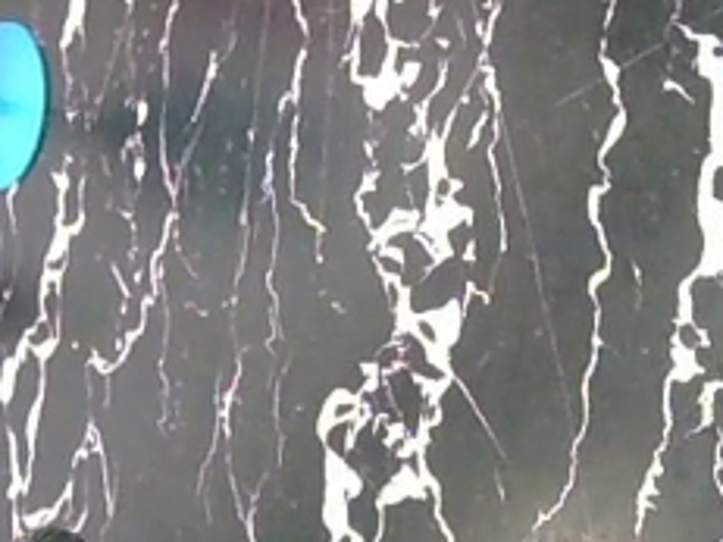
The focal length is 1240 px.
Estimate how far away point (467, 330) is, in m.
0.375
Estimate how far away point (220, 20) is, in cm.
44.9
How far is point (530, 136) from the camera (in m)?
0.358
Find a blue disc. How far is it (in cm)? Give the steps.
Location: (1, 136)
Opposite edges: (4, 23), (4, 189)
Apparent size = 189 - 23 = 166 px
Real size: about 7.4 cm
Distance = focal length * real size / apparent size = 1240 * 7.4 / 166 = 55.3 cm
